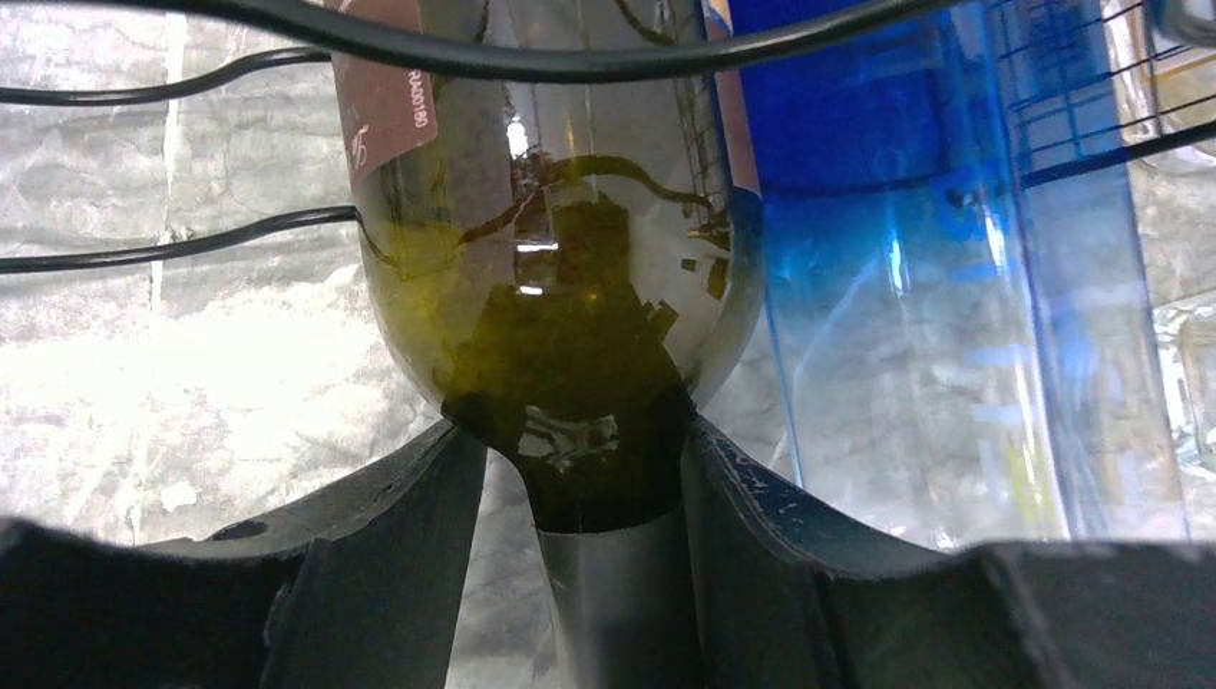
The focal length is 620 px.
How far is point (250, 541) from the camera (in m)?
0.068
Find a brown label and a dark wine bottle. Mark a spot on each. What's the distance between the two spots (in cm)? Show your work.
Brown label: pixel (386, 101), depth ≈ 9.5 cm
Dark wine bottle: pixel (559, 211), depth ≈ 9.4 cm
Gap in the image plane ≈ 3.2 cm
Depth gap = 9.5 - 9.4 = 0.1 cm
Total distance = √(gap in the image plane² + depth gap²) = √(3.2² + 0.1²) = 3.2 cm
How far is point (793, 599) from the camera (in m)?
0.062
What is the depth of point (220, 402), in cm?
15.0
